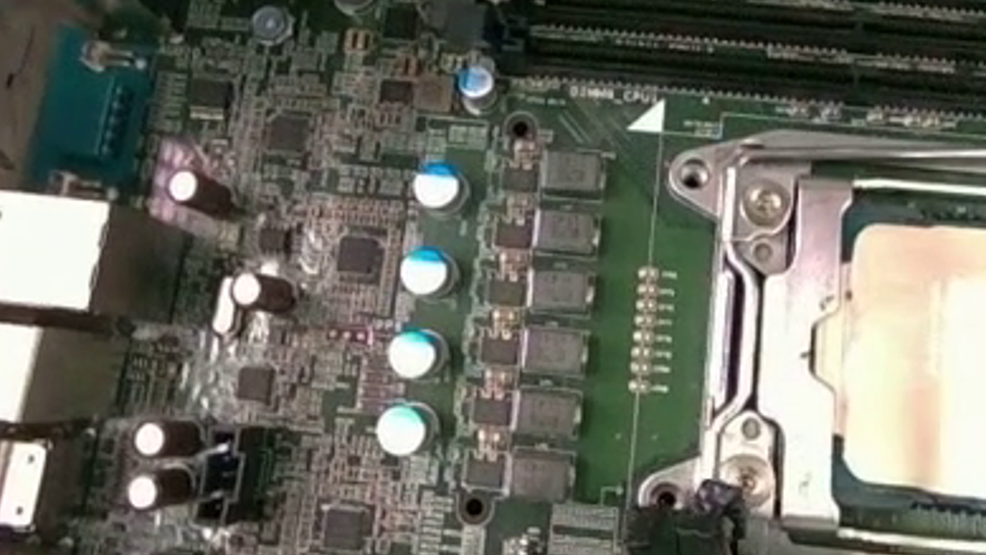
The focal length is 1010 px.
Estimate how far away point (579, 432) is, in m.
0.172
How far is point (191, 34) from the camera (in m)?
0.192
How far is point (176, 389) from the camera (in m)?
0.176
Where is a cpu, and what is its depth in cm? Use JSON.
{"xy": [969, 366], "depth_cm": 16.6}
